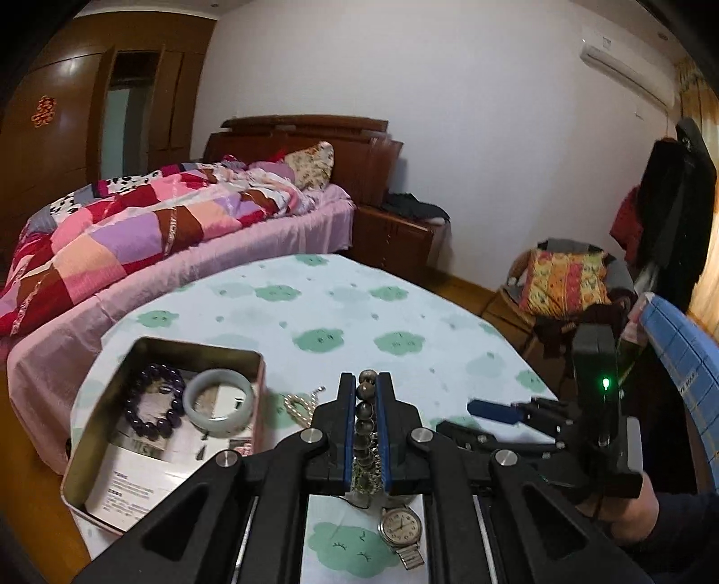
Seen from the camera, point (572, 220) lies at a depth of 139.1 centimetres.
When the bed at (135, 233) and the wristwatch at (399, 530) are compared by camera distance, the farther is the bed.
In the comparison between point (319, 269) and point (228, 324), the closer to the camera is point (228, 324).
The image puts point (319, 486) at a depth of 6.6 centimetres.
